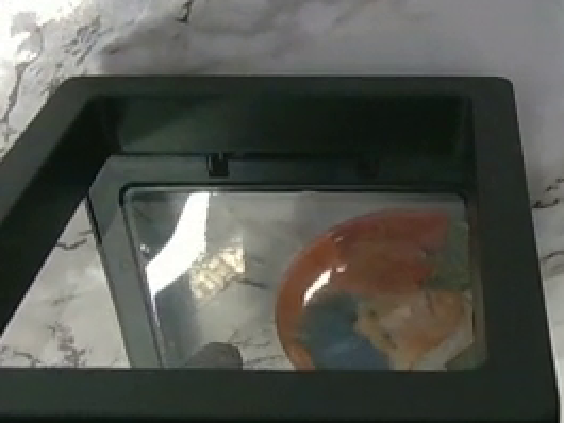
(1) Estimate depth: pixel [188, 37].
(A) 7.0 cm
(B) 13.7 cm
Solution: (B) 13.7 cm
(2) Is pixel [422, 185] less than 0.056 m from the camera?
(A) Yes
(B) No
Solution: (B) No
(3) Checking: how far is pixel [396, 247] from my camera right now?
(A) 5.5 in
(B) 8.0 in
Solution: (A) 5.5 in
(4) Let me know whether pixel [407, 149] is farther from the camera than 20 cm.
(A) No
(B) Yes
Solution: (A) No
